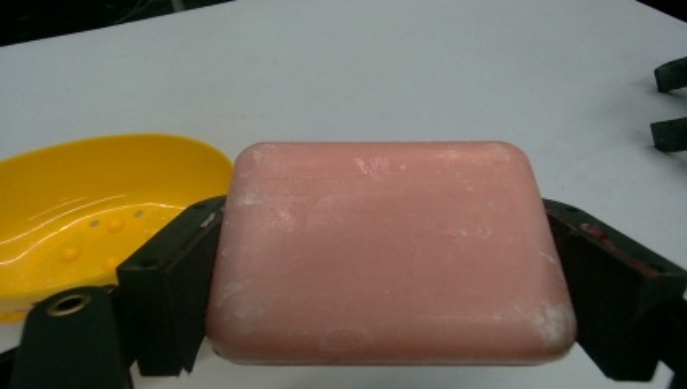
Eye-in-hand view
Let me check the distance from the yellow plastic soap dish at <99, 216> to the pink rectangular soap bar at <386, 250>. (in mm) No need to be exact.
Answer:
175 mm
Compute the depth of the point at <219, 318> in camera coordinates. (in mm) No need to be exact.
Answer:
62 mm
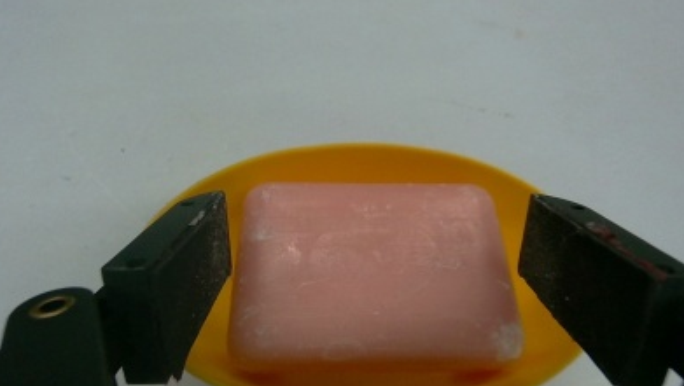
Let me check the distance from the point at <548, 289> to the point at <135, 329>. (in mm) No need to be exact.
Answer:
84 mm
Compute the depth of the point at <548, 289> in camera coordinates. (in mm) No need to be exact.
Answer:
86 mm
